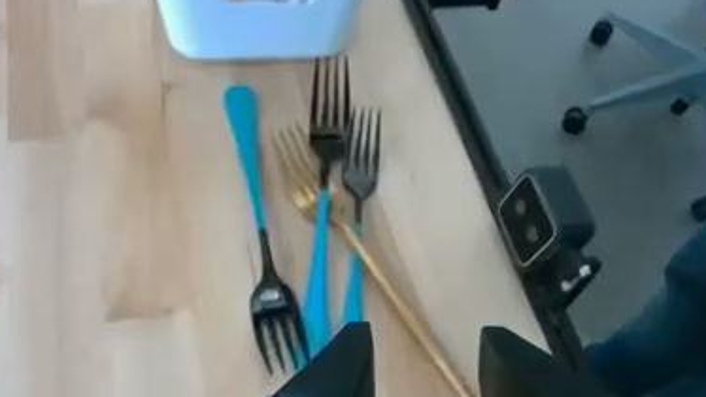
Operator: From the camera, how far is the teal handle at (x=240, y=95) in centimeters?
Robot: About 39.5 centimetres.
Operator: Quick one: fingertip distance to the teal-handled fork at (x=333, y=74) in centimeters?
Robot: About 34.0 centimetres.
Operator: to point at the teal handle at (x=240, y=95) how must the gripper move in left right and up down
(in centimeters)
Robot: 9.7 centimetres to the left, 1.1 centimetres up.
